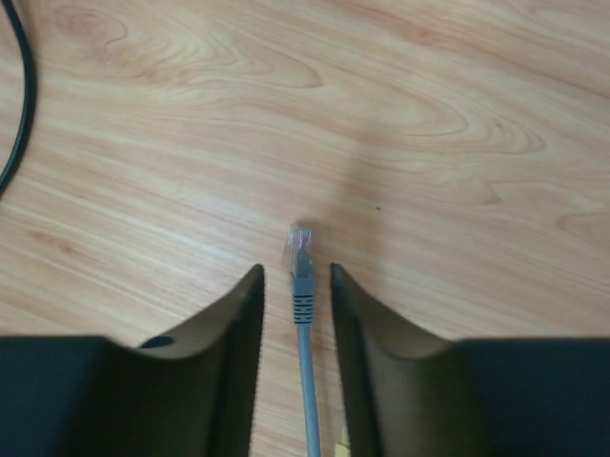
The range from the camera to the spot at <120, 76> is 0.161 m.
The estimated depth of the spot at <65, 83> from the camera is 0.164 m.
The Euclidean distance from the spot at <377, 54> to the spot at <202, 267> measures 0.120 m.
